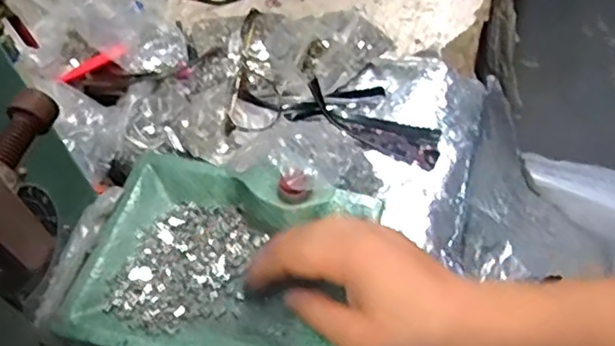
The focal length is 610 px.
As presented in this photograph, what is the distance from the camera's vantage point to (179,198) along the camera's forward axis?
469mm

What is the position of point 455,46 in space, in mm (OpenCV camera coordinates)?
(176, -149, 731)

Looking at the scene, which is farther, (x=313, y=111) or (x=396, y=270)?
(x=313, y=111)

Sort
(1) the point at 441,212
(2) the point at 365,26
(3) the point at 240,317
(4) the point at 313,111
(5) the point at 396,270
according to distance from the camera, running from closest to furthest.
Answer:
(5) the point at 396,270 < (3) the point at 240,317 < (1) the point at 441,212 < (4) the point at 313,111 < (2) the point at 365,26

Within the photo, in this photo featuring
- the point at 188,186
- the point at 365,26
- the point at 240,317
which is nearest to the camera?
the point at 240,317

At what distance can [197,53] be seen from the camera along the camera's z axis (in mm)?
653

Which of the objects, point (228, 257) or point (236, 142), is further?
point (236, 142)

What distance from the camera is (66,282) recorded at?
418mm

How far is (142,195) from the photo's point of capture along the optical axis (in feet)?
1.529

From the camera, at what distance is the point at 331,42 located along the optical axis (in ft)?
2.156

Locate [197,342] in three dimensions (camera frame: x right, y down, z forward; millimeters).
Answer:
(-72, 110, 391)

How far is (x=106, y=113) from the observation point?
1.887 ft

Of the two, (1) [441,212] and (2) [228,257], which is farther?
(1) [441,212]

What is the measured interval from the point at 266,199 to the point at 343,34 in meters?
0.278

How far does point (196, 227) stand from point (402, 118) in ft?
0.842

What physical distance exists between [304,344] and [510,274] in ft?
1.094

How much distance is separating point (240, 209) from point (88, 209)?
10.9 centimetres

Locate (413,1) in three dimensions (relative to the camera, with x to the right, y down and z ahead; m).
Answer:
(0.136, -0.221, 0.796)

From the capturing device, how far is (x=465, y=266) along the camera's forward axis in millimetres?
646

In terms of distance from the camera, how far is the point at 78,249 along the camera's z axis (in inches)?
16.77

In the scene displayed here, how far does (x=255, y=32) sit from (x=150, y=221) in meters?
0.282

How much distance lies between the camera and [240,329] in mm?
404

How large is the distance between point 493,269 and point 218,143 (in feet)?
1.041
